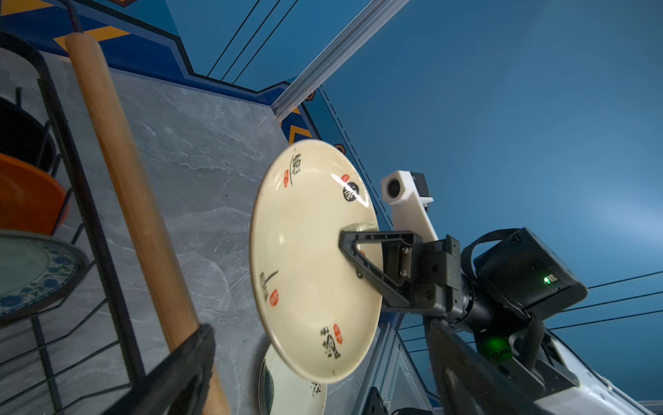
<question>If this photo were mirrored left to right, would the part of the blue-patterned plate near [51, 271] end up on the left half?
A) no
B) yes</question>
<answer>A</answer>
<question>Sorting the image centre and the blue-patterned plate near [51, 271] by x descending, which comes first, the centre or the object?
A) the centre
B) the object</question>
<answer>A</answer>
